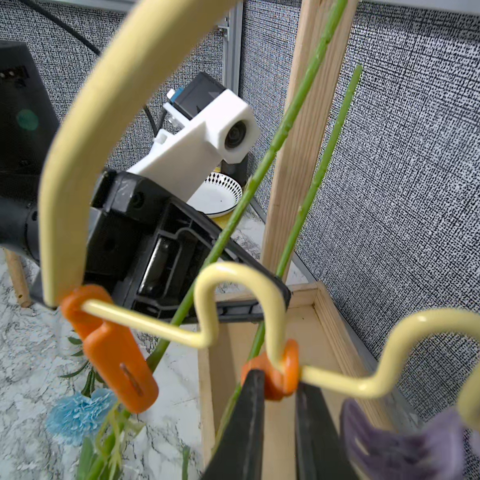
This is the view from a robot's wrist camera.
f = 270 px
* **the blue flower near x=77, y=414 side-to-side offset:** 23.6 centimetres left
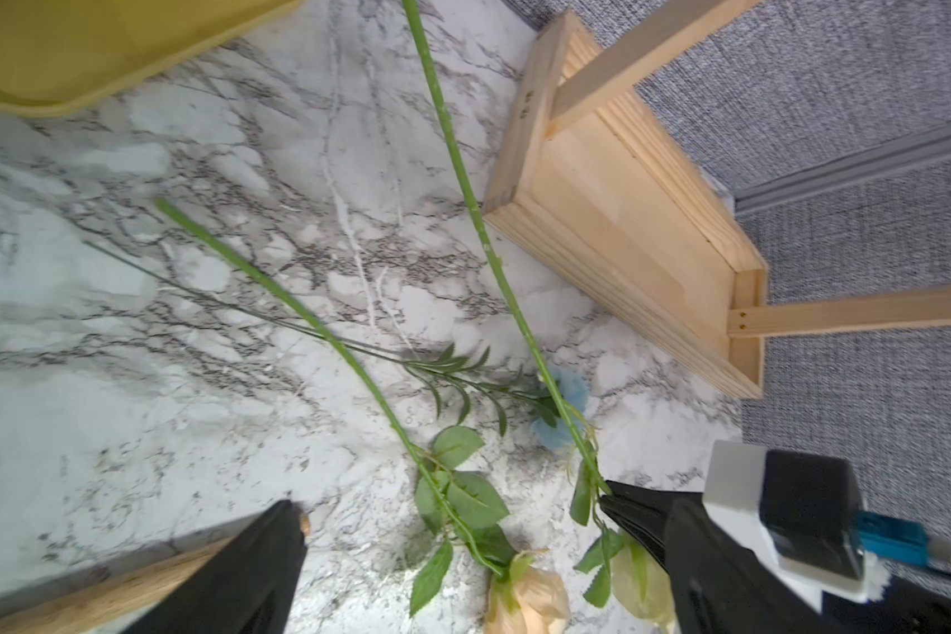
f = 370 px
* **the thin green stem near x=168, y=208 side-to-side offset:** 18.1 centimetres left
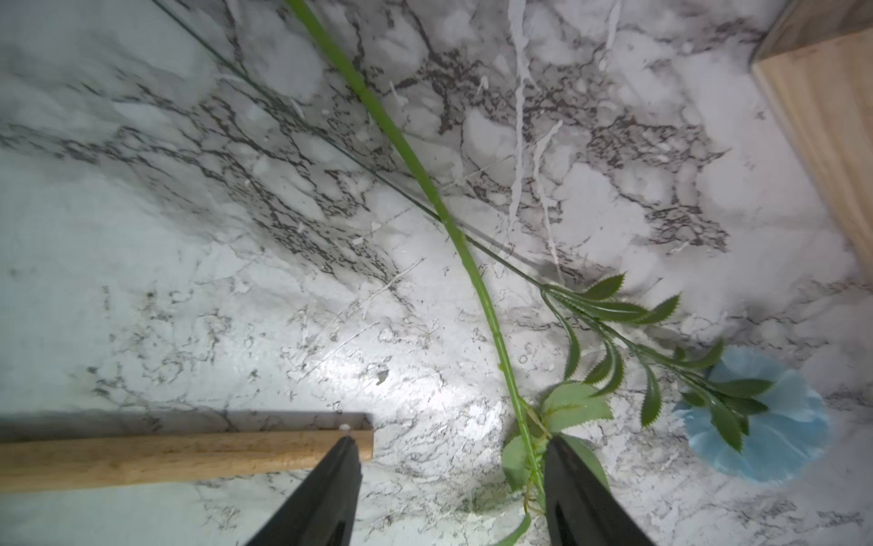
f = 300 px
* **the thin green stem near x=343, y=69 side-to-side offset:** 3.8 centimetres left
